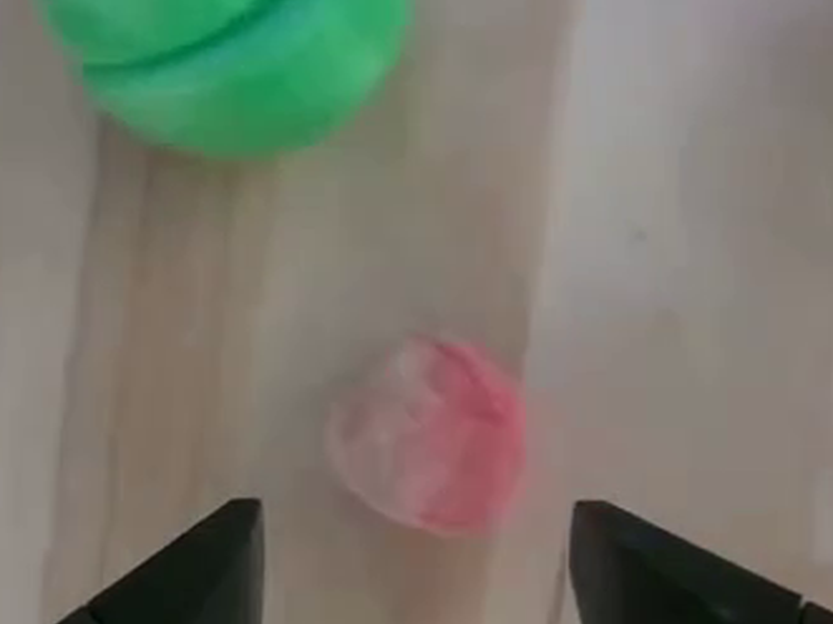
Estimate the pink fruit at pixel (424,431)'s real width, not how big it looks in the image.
2.9 cm

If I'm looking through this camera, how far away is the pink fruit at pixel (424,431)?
12.7 cm

